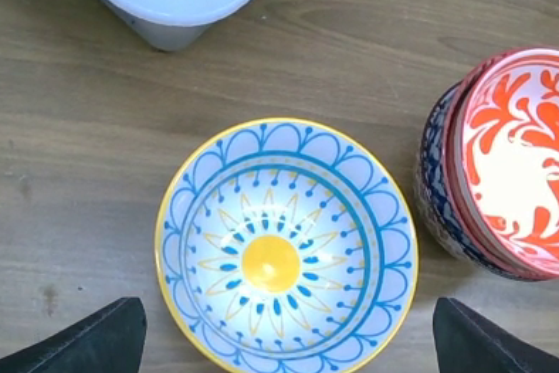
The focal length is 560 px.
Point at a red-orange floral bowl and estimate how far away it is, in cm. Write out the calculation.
Pixel: (555, 180)
Edges: (551, 50), (551, 277)
Size in the image = 277 - 50 = 227 px
True size ≈ 11.5 cm
Depth = focal length · true size / size in the image = 560 · 11.5 / 227 = 28.4 cm
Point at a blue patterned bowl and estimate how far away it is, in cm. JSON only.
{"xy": [287, 248], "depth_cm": 29.3}
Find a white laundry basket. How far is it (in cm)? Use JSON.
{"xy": [168, 20], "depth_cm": 21.6}
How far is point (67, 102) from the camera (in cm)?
30.2
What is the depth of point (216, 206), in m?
0.275
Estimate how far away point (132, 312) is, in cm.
14.2
